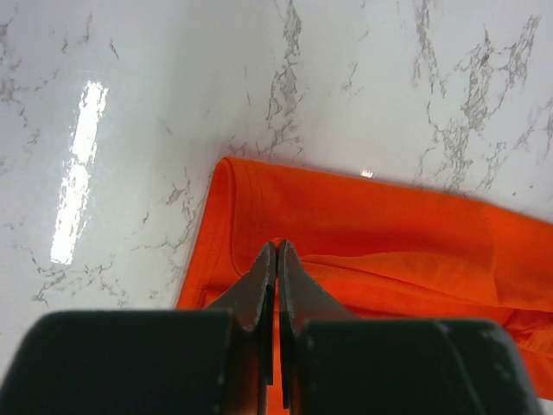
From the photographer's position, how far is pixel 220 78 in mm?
191

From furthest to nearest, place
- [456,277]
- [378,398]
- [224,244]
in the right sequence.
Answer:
1. [456,277]
2. [224,244]
3. [378,398]

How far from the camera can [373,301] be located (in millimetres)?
287

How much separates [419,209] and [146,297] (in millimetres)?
208

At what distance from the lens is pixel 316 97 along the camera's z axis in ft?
0.70

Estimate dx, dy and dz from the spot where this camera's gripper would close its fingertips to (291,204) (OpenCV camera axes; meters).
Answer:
(0.008, -0.022, 0.073)

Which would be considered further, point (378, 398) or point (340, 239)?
point (340, 239)

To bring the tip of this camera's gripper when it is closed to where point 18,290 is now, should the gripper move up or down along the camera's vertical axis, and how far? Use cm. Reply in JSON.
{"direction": "down", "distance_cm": 2.8}

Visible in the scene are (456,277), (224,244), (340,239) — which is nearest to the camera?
(224,244)

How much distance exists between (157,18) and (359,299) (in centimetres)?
24.1

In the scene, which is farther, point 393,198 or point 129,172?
point 393,198

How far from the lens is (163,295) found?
0.740ft

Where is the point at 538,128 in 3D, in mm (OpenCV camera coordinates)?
(229, -72, 297)

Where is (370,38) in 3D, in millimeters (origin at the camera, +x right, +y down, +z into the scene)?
(57, -108, 214)

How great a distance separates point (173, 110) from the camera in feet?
0.62

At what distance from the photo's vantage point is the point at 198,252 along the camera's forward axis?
0.22 m

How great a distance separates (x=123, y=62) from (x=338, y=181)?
0.484 feet

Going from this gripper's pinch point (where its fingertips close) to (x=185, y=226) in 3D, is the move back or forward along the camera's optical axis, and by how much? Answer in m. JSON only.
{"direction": "forward", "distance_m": 0.065}

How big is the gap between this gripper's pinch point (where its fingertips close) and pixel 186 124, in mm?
96

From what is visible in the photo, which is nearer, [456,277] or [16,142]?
[16,142]

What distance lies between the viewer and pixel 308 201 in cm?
22.7

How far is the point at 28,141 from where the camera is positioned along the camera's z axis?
169 millimetres

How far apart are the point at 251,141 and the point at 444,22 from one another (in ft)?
0.51

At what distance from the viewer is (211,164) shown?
0.21 metres

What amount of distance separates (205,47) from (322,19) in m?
0.07

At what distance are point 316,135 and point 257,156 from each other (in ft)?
0.14

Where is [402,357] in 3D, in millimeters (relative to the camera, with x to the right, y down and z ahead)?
(11, 14, 31)
